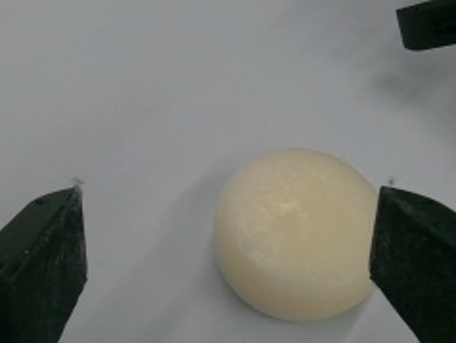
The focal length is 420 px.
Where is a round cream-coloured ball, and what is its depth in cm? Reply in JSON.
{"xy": [294, 234], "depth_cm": 14.7}
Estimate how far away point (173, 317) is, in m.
0.165
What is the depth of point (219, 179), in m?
0.202
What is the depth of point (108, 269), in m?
0.175
